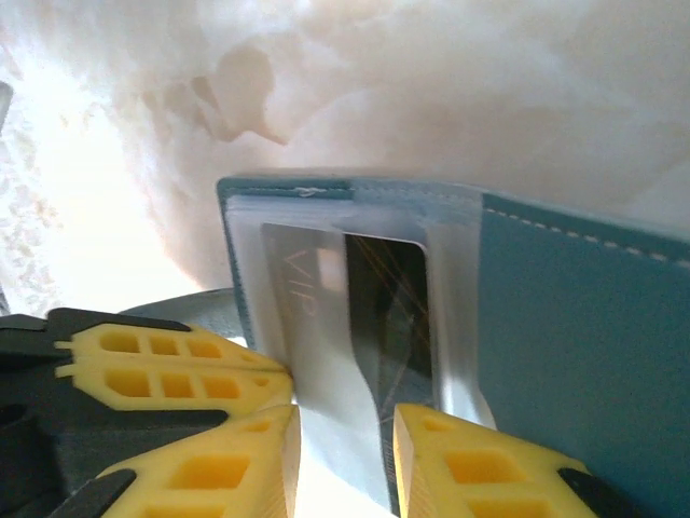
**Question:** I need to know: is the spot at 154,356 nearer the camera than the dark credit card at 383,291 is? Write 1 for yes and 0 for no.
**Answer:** 0

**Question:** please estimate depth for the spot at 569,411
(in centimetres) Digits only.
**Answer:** 6.8

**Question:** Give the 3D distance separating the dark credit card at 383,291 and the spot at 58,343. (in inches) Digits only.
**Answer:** 3.3

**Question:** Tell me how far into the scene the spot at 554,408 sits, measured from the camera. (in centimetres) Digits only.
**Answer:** 7.0

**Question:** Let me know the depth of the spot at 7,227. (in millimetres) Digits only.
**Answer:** 395

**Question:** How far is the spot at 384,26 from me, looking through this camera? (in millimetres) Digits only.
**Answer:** 91

